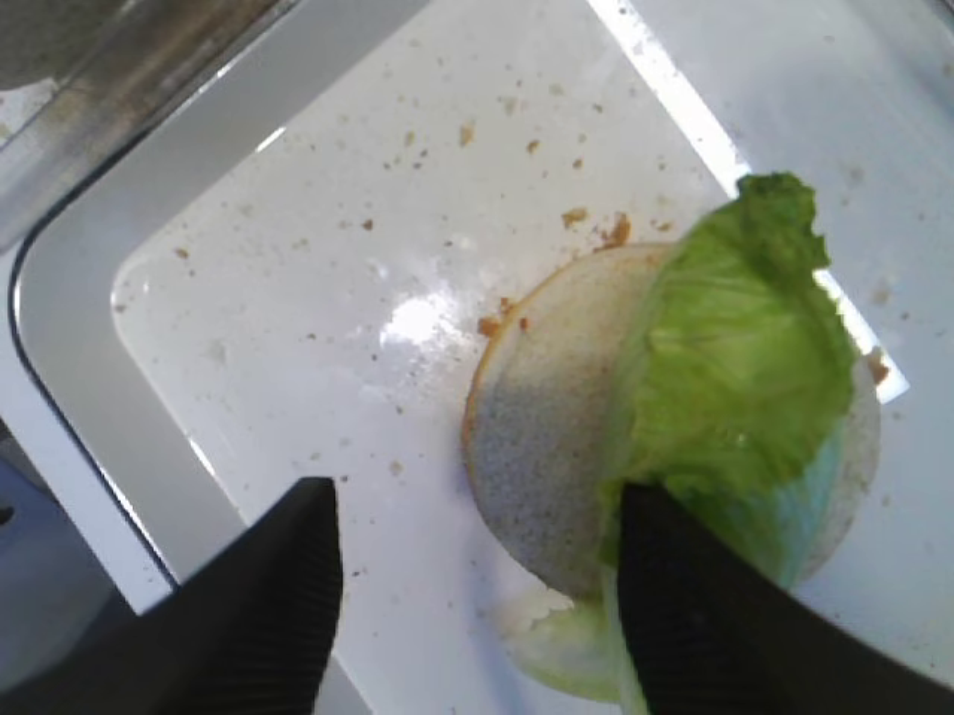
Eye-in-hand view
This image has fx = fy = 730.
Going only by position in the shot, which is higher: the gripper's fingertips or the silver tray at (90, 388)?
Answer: the silver tray at (90, 388)
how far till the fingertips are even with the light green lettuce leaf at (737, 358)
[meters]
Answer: 0.015 meters
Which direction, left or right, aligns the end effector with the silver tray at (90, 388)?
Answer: left
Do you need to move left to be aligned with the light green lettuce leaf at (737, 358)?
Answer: no
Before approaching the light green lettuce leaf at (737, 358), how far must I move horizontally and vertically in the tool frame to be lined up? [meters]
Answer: 0.044 meters right, then 0.025 meters up
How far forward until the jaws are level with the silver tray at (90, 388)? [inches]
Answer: 3.1 inches
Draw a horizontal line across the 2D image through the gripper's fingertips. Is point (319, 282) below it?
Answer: no
